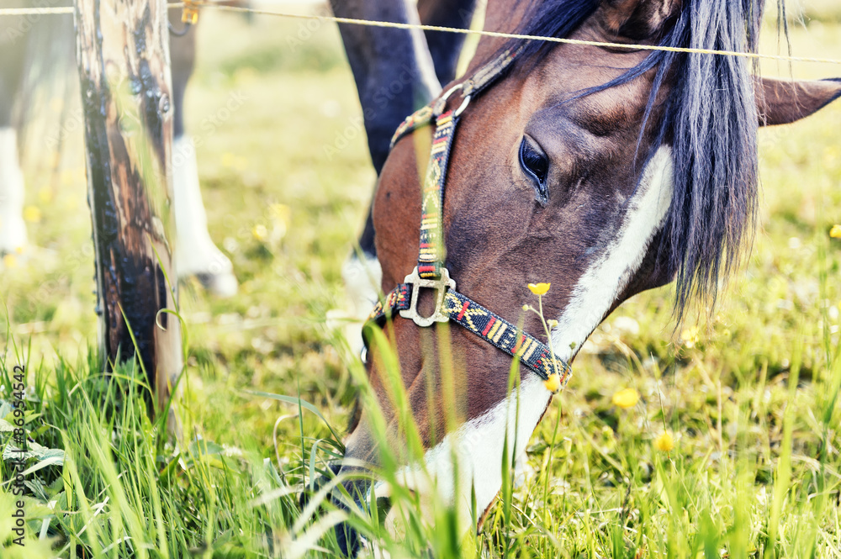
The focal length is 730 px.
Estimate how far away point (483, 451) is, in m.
0.646
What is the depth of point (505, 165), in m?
0.719
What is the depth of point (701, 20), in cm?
69.6
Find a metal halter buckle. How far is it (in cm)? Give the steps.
Location: (438, 297)
Edges: (418, 325), (441, 268)
Span in the image = sqrt((441 - 418)**2 + (325 - 268)**2) = 61 px
True span ~ 6.0 cm
Distance from the camera = focal length * true span / span in the image = 730 * 6.0 / 61 = 71.8 cm
